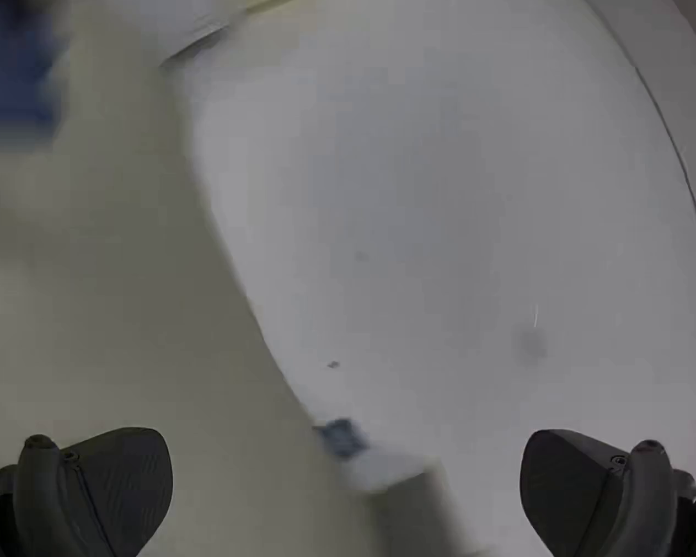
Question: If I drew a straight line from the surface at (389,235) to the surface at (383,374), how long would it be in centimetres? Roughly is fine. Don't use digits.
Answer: Fifty-one centimetres.

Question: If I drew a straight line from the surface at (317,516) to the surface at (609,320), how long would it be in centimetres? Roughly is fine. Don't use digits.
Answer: One hundred twenty-eight centimetres.

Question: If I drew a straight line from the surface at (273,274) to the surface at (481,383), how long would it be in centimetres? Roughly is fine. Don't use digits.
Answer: Ninety-one centimetres.

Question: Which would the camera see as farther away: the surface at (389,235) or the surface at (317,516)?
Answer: The surface at (389,235).

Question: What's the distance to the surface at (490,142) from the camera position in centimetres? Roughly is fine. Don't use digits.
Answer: One hundred four centimetres.

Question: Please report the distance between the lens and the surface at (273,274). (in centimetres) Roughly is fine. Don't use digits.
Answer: One hundred fifteen centimetres.

